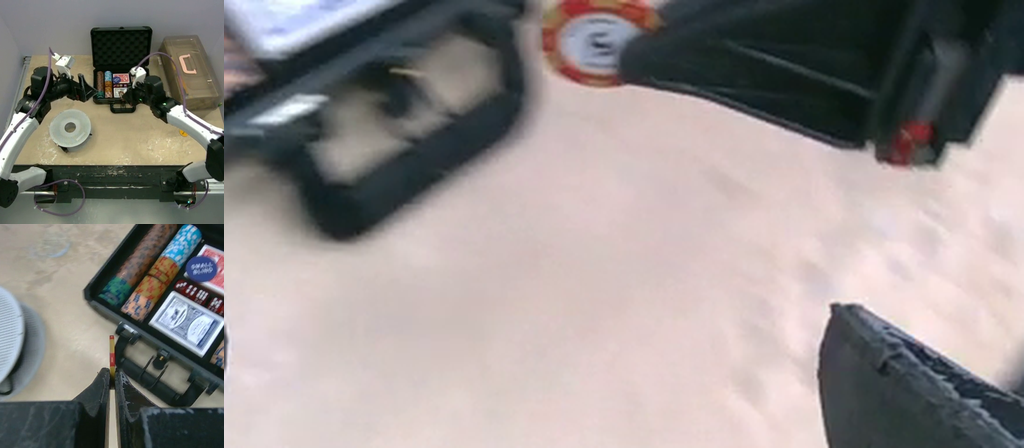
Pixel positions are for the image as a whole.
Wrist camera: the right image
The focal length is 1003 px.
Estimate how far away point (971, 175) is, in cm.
64.4
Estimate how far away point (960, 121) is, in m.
0.276
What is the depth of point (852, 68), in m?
0.286
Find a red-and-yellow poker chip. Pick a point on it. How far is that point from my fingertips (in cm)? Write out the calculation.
Where the fingertips would meet: pixel (522, 320), depth ≈ 14.8 cm
Red-and-yellow poker chip: pixel (597, 38), depth ≈ 31.3 cm
Forward = object depth − fingertip depth = 31.3 − 14.8 = 16.5 cm
Right of the fingertips ≈ 1.4 cm
Down from the fingertips ≈ -6.1 cm
Distance = √(forward² + right² + down²) = √(16.5² + 1.4² + (-6.1)²) = 17.6 cm
